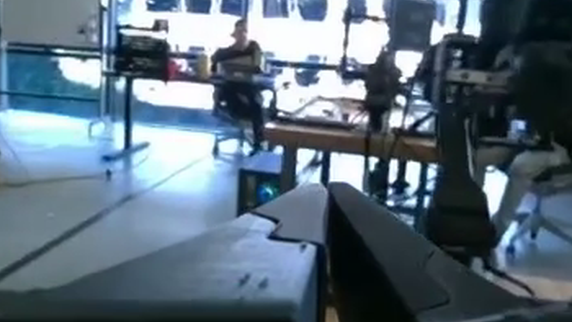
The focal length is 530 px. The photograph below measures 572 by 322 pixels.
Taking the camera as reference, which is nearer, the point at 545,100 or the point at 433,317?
the point at 433,317

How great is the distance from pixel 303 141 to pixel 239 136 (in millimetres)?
2820

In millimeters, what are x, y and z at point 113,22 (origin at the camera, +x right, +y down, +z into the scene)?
(-1666, -1339, 4966)

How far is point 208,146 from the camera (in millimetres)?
5124

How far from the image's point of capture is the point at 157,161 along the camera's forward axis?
485.1 cm

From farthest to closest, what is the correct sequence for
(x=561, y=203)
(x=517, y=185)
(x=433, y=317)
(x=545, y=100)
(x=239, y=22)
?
(x=239, y=22), (x=561, y=203), (x=517, y=185), (x=545, y=100), (x=433, y=317)

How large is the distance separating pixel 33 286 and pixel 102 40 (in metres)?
2.963

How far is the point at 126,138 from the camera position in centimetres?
492.3

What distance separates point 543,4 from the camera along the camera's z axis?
17.06 inches

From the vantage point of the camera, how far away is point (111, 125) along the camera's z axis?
5.129 metres

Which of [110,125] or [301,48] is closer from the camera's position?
[301,48]

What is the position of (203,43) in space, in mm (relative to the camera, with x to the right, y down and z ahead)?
(-773, -1100, 4853)

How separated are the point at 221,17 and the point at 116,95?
1296 mm

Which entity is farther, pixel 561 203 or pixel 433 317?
pixel 561 203

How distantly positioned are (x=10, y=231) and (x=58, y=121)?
218.8 cm

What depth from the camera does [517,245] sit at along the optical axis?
3.337 m

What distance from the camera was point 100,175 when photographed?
435.2cm

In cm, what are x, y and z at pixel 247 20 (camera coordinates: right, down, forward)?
(-35.1, -127.7, 471.1)

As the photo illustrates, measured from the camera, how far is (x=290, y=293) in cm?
5.8

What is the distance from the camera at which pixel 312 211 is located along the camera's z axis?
0.091 metres

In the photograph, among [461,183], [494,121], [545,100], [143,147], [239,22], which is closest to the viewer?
[545,100]

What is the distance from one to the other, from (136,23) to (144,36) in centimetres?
24.9

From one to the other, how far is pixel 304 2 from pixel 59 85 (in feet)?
8.195
